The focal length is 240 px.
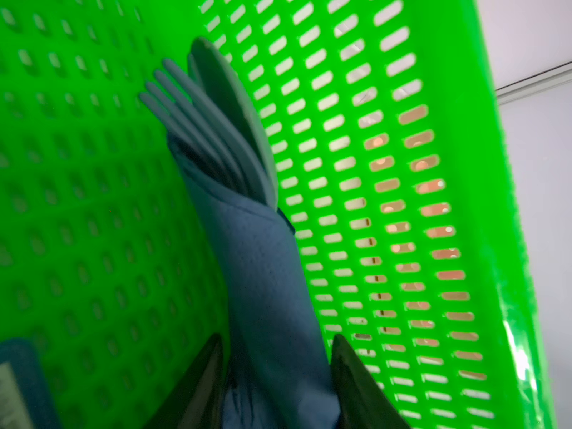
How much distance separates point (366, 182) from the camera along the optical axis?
0.089 metres

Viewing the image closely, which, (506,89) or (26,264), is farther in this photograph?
(506,89)

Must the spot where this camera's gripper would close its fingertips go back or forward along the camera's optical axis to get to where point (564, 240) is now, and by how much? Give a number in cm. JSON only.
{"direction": "forward", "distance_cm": 47.4}

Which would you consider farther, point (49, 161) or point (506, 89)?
point (506, 89)

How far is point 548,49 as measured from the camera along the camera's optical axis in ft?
1.442

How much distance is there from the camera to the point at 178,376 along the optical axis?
87 millimetres

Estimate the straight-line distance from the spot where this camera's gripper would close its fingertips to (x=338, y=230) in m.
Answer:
0.050

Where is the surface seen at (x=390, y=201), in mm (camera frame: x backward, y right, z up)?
(-87, 37, 5)

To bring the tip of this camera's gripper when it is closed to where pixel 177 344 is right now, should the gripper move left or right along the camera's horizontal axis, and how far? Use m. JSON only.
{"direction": "left", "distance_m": 0.036}

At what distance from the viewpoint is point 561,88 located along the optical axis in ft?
1.789

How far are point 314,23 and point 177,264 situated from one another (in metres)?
0.095

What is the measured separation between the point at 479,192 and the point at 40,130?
13.2 cm

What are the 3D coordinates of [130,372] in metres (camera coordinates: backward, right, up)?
(-0.076, -0.050, -0.047)

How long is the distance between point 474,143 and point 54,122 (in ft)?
0.413

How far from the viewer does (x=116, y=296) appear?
0.076m

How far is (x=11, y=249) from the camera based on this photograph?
0.060 metres

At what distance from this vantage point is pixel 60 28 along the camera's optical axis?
74mm

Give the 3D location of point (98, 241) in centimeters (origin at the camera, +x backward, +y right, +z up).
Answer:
(-7.4, -5.9, -0.8)

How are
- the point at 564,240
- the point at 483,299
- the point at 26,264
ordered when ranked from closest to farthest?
the point at 26,264
the point at 483,299
the point at 564,240

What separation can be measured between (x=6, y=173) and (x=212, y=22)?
0.086 m

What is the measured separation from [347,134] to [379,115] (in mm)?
12

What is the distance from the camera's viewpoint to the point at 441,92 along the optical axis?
0.073 meters

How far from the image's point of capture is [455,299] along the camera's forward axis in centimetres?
8.5

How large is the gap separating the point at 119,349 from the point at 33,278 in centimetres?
3.0

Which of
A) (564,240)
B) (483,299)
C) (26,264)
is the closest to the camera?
(26,264)

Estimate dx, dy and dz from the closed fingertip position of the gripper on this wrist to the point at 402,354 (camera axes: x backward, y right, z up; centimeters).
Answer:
(-0.4, 5.0, -0.3)
